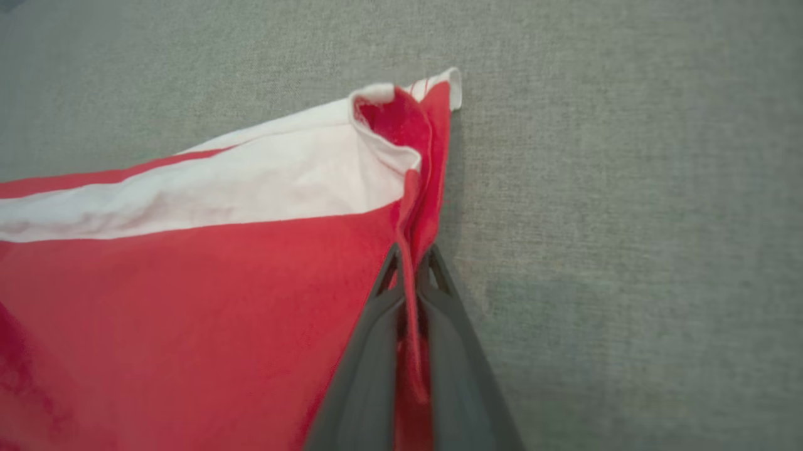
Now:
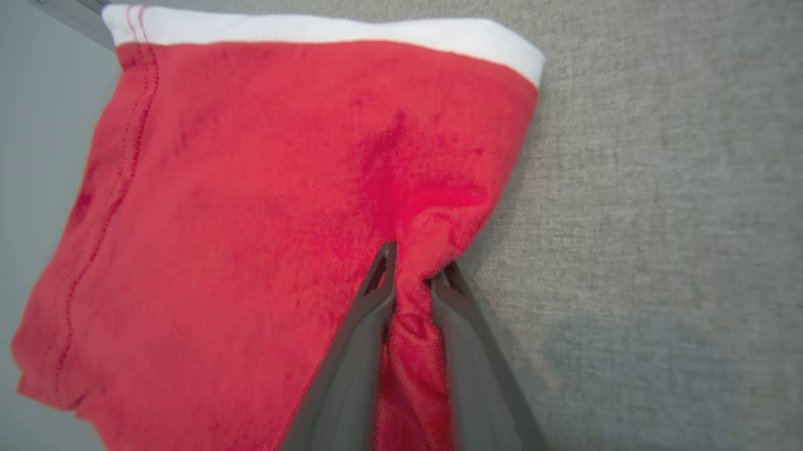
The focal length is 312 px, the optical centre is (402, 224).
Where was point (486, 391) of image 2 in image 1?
on the gripper
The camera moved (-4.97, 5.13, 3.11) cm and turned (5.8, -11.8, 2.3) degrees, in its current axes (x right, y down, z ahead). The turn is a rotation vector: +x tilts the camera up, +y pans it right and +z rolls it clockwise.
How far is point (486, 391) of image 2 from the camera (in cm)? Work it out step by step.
Match in image 1: it moves with the camera, so can't triangulate
Estimated depth ≈ 5.7 cm
